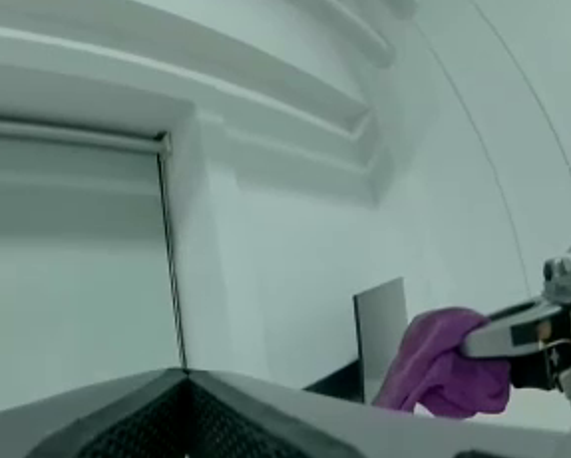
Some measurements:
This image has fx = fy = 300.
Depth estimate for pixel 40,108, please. 56.4 cm
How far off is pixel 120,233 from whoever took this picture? 72.6 cm
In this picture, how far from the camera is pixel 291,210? 99.3 cm
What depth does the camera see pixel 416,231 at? 143.5 cm
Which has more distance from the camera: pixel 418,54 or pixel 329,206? Pixel 418,54
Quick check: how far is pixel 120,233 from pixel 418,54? 160.1 cm
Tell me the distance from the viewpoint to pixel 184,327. 79.6 cm
